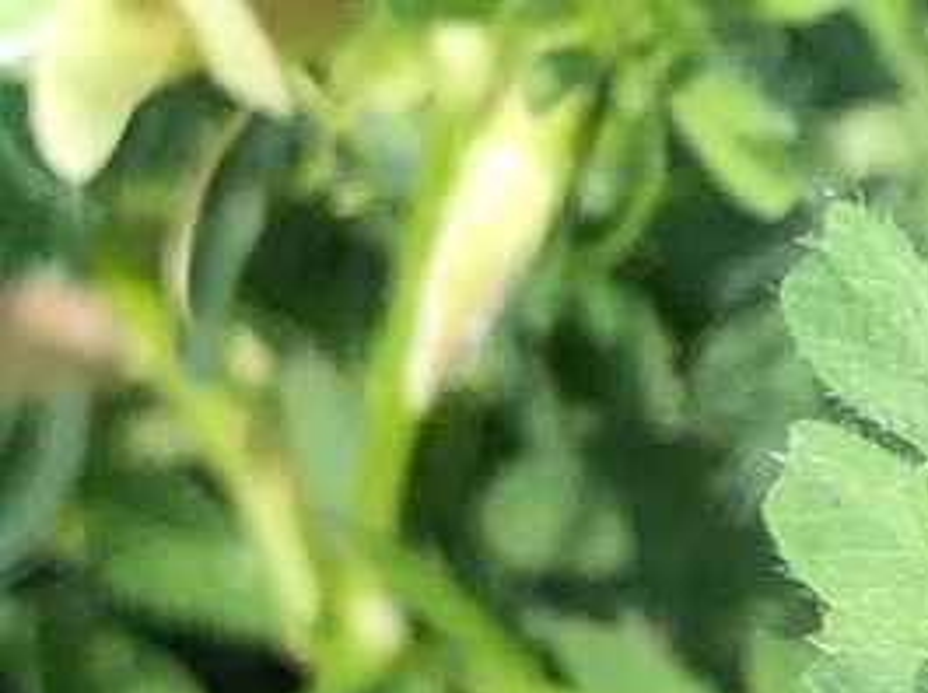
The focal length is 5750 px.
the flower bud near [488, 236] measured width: 5 millimetres
